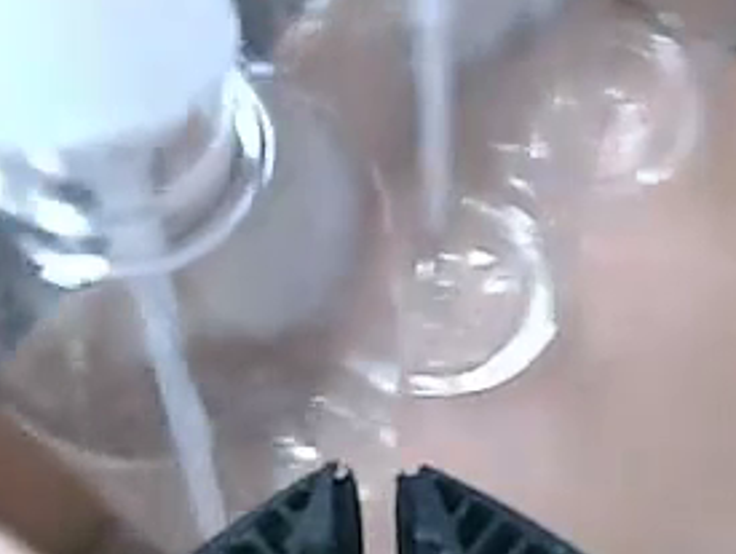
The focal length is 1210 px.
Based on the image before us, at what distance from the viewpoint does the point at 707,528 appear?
19.1 cm

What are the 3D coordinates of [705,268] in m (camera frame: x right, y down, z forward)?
(0.060, -0.002, 0.213)

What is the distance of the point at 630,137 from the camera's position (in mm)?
224

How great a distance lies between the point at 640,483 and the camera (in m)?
0.195

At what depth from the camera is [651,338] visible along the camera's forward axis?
0.682ft

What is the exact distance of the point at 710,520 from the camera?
19.1 cm

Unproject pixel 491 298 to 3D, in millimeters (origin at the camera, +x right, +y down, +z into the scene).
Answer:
(22, 4, 213)

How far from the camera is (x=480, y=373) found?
206mm

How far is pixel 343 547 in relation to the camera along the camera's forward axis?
4.87 inches

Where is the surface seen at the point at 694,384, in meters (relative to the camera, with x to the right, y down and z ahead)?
(0.056, 0.018, 0.203)

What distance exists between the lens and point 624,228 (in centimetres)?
21.8

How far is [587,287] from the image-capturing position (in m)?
0.213
